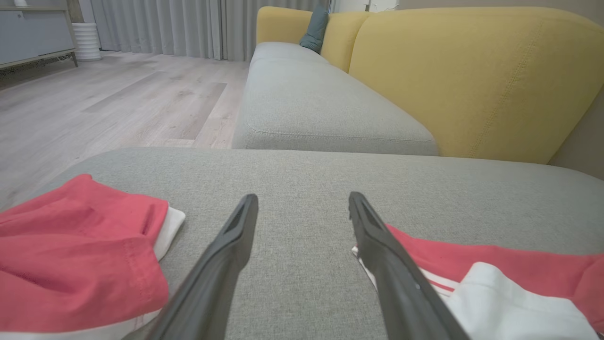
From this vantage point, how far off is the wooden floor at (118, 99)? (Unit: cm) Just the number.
150.7
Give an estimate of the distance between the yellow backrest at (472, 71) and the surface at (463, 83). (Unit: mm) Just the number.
34
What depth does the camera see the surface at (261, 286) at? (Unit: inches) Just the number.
7.1
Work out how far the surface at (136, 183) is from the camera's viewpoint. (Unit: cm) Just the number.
27.6
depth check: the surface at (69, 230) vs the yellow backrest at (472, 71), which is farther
yellow backrest at (472, 71)
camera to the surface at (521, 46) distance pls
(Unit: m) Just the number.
0.480
